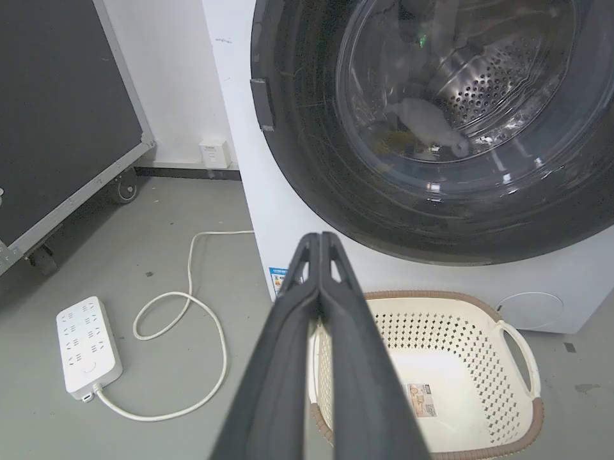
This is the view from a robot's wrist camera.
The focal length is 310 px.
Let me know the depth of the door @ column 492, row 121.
It's 16.1 inches away.
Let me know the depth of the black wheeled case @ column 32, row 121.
It's 30.3 inches away.
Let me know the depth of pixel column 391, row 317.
It's 22.0 inches away.
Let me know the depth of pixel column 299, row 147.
It's 16.6 inches away.
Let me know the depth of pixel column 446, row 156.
It's 17.7 inches away.
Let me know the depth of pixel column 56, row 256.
It's 37.8 inches away.
